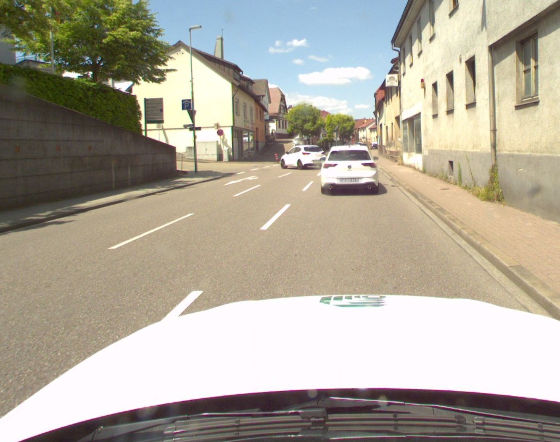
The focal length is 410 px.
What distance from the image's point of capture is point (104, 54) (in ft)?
61.6

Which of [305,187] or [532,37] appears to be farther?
[305,187]

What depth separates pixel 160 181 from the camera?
1946cm

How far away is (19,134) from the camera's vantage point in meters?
12.1

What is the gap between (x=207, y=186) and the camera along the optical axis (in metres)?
17.0

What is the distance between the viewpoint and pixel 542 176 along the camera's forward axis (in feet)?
19.9

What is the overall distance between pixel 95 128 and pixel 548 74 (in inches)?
564

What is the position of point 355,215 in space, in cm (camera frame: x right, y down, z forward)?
(158, -11, 843)

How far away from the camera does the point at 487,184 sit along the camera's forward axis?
8373 millimetres

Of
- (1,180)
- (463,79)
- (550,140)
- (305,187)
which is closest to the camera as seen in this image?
(550,140)

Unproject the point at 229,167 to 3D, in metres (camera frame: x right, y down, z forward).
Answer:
(-3.51, -3.94, 30.47)

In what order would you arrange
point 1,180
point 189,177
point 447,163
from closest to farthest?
point 1,180 → point 447,163 → point 189,177

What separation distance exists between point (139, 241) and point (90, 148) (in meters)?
9.54

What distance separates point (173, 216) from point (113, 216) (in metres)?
1.77

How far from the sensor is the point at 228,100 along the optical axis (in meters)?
36.2

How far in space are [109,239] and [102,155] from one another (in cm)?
955

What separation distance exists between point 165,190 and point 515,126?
495 inches

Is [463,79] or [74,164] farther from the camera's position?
[74,164]

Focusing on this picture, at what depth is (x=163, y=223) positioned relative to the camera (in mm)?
8568

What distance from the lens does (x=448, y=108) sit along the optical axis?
1225 cm

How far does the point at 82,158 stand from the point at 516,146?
43.6 feet

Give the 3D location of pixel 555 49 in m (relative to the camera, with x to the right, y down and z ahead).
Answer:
(4.20, -2.53, 5.31)

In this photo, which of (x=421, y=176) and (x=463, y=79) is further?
(x=421, y=176)
